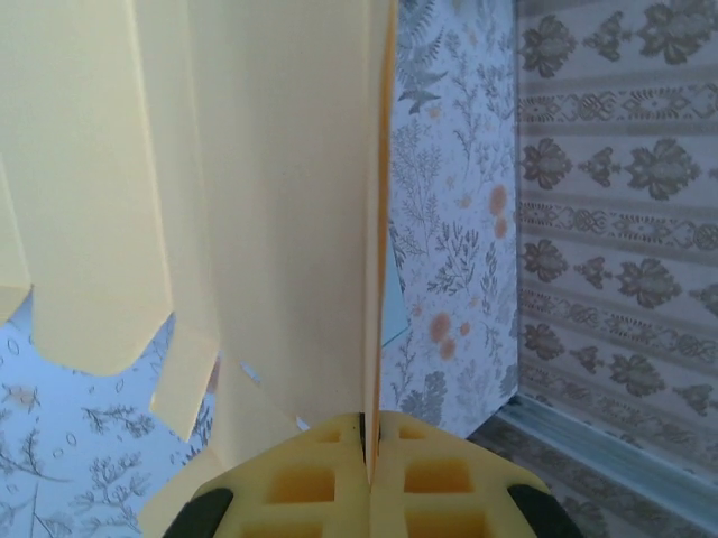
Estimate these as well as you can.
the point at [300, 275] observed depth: 0.11 meters.
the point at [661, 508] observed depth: 0.58 meters.
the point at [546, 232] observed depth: 0.62 meters.
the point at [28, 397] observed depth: 0.28 meters.
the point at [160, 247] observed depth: 0.17 meters.
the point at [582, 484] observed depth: 0.63 meters.
